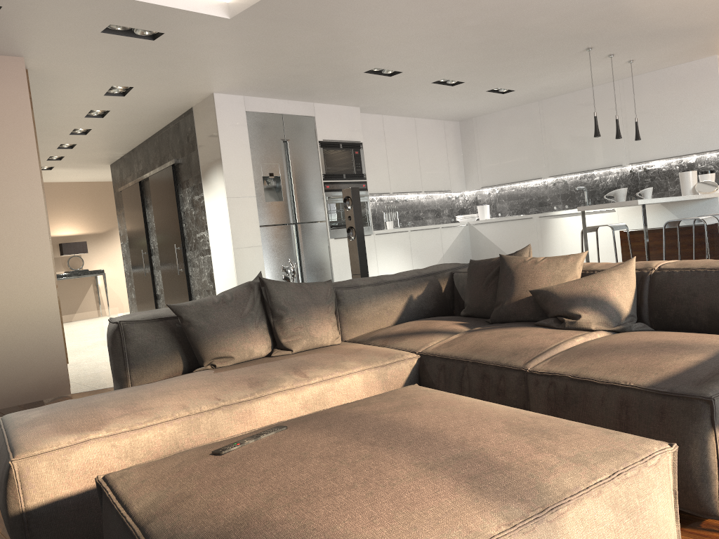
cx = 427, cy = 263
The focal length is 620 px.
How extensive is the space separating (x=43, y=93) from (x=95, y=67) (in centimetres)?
95

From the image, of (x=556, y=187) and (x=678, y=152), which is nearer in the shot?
(x=678, y=152)

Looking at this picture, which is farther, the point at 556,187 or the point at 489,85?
the point at 556,187

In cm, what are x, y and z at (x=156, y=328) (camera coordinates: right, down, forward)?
(-123, 30, 280)

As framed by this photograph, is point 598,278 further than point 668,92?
No

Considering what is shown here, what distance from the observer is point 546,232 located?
8.01m

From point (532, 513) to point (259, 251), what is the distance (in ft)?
18.3

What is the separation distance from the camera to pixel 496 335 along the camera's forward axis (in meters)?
2.70

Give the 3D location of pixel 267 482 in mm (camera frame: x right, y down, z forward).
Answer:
(-344, 470, 1325)

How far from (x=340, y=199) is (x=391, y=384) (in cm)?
474

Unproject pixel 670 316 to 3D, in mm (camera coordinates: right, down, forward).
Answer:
(1034, 224, 2623)

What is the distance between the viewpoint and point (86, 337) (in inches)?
323

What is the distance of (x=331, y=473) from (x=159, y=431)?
1.07 metres

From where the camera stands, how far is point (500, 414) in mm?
1669

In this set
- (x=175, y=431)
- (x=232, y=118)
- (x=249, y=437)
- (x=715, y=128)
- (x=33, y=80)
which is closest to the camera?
(x=249, y=437)

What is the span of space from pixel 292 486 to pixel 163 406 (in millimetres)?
1143

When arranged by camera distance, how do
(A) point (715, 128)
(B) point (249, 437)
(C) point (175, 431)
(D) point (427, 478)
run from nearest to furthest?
(D) point (427, 478) < (B) point (249, 437) < (C) point (175, 431) < (A) point (715, 128)

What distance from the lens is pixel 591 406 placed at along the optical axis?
202cm

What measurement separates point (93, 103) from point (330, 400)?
4.97 m

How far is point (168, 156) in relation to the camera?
24.2 ft

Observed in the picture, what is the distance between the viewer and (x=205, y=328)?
2.75m

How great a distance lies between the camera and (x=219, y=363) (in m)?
2.74

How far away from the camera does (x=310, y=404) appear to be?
244 centimetres
